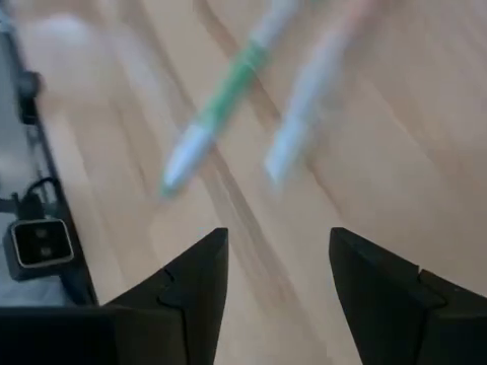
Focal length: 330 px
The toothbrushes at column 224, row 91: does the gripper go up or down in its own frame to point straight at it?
You'd move up.
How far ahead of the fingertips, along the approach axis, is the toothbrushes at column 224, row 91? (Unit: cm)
Still 11.4 centimeters.
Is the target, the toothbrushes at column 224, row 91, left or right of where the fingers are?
Pretty sure it's left.
